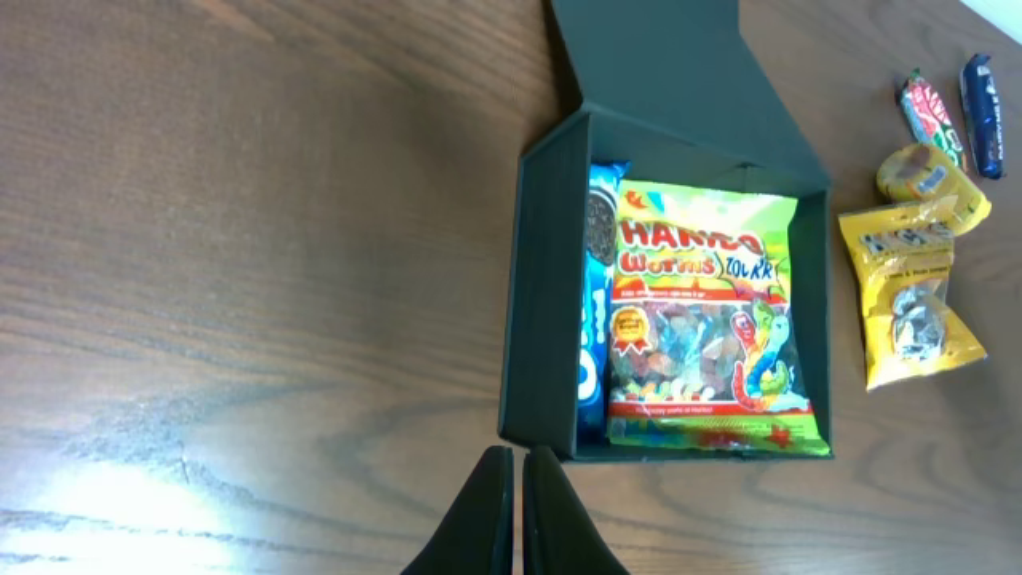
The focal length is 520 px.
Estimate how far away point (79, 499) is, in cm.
23.1
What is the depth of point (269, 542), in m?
0.260
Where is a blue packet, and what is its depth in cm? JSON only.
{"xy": [604, 173], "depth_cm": 31.8}
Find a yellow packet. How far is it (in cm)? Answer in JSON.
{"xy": [899, 237], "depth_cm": 47.1}
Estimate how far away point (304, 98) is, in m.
0.290
